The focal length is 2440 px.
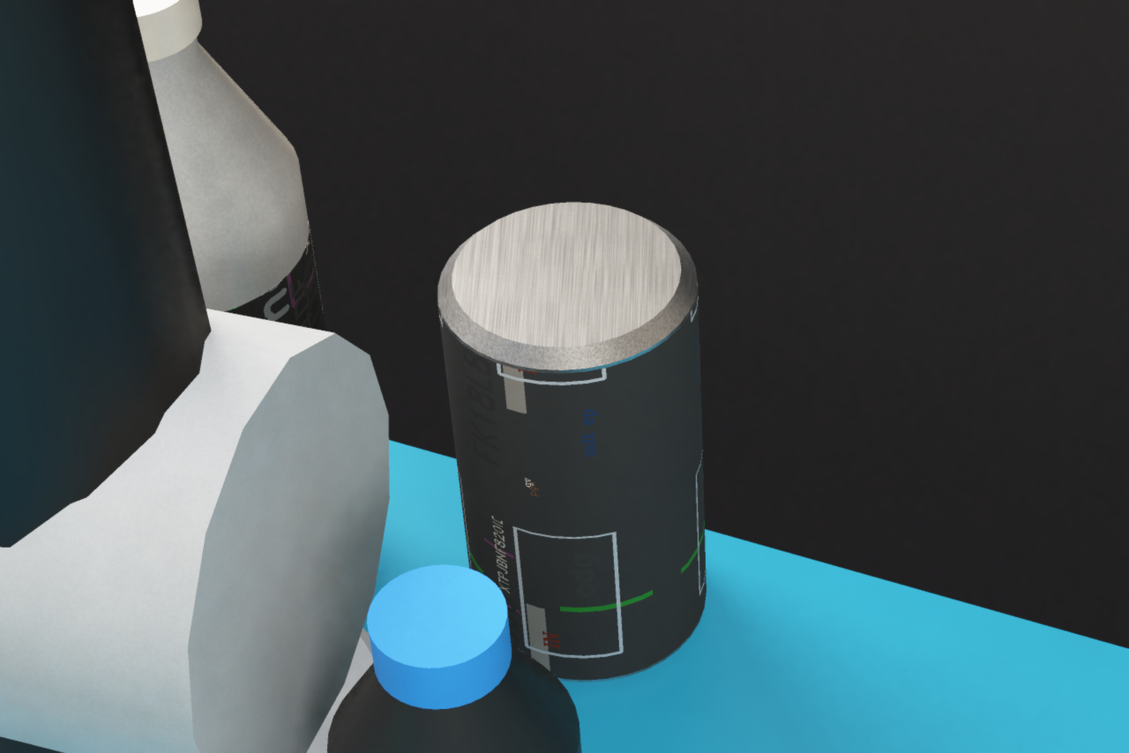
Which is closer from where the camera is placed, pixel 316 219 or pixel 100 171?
pixel 100 171

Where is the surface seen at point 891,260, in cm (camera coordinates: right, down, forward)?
(14.5, -5.1, 108.1)

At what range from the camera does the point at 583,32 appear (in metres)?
1.074

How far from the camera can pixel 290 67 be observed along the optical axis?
45.90 inches

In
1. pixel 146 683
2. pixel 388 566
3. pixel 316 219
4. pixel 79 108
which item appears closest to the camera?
pixel 79 108

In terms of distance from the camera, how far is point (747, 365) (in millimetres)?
1160

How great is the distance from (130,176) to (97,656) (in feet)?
0.342

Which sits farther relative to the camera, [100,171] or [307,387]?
[307,387]

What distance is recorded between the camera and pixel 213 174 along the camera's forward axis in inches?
23.80

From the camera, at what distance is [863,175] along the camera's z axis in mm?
1058

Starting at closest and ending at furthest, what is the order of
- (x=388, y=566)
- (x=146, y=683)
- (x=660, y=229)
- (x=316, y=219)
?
(x=146, y=683) < (x=660, y=229) < (x=388, y=566) < (x=316, y=219)

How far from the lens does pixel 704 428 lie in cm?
120.0

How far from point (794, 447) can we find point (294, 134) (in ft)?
0.943

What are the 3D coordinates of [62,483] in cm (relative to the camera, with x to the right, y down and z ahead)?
(-10.4, 2.2, 50.4)

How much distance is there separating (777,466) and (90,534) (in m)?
0.717

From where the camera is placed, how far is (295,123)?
1189 millimetres

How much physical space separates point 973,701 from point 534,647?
12.0 centimetres

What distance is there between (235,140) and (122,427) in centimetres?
12.5

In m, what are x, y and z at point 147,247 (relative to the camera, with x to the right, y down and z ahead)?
(-0.084, -0.026, 0.490)

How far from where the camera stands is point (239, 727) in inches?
21.07

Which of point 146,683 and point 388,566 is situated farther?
point 388,566

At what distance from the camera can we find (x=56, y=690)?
20.48 inches

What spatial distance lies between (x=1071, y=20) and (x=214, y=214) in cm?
46.9
